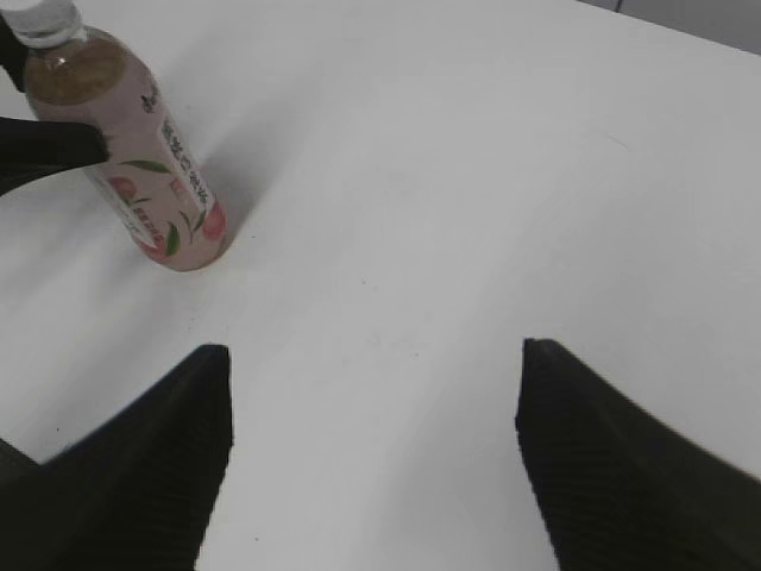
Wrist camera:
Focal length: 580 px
sideways move needed to align with the white cap at pixel column 41, row 23?

Left 14.5 centimetres.

Are my finger tips less than 20 centimetres off from the bottle at pixel column 83, row 77? (yes/no)

No.

How much should the hand move up or down, in its own frame, to line up with the white cap at pixel column 41, row 23?

Up 6.2 centimetres.

